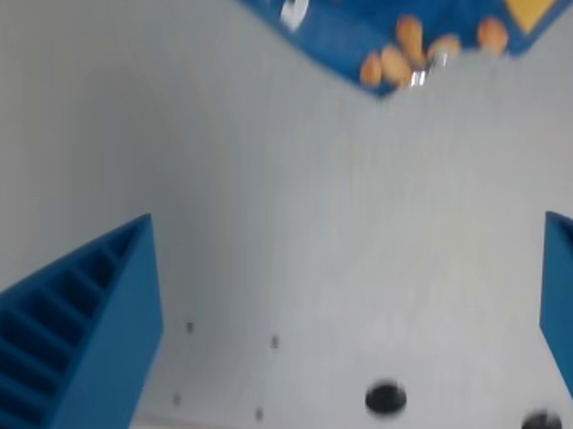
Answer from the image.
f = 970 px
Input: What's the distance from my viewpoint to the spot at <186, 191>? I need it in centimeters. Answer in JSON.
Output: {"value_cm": 38.5}
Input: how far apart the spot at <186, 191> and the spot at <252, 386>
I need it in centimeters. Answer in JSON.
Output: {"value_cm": 9.3}
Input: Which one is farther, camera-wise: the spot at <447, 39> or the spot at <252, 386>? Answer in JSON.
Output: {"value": "spot at <252, 386>"}
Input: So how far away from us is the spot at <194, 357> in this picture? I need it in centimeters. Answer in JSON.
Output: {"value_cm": 41.5}
